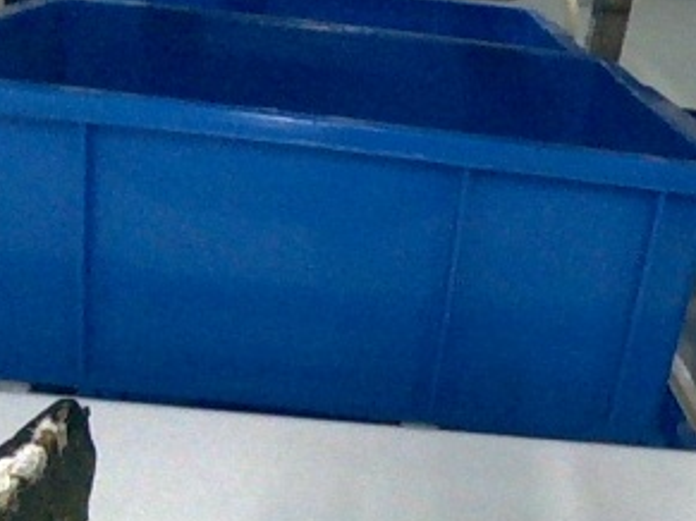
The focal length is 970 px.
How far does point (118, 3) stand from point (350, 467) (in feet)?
1.676

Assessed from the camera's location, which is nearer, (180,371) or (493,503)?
(493,503)

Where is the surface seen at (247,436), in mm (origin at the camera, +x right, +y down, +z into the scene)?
(-44, 78, 442)

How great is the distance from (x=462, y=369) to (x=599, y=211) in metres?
0.113

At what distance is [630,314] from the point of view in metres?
0.501

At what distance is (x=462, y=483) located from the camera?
1.402 feet

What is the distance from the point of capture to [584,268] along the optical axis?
0.490m

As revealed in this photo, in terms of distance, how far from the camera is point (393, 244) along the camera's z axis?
487 mm

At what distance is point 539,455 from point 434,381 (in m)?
0.091

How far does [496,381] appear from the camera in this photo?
1.712ft

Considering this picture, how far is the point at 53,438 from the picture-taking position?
92 mm

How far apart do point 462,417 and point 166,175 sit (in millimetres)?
205

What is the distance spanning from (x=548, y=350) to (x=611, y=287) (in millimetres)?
48

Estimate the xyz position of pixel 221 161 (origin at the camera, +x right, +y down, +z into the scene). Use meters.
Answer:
(-0.061, -0.049, 0.472)

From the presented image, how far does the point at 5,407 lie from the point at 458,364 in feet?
0.734

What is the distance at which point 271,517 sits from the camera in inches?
16.01

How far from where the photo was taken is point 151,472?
0.422 meters

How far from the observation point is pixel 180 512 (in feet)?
1.333

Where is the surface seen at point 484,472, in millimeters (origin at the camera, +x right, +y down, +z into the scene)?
(62, 94, 433)
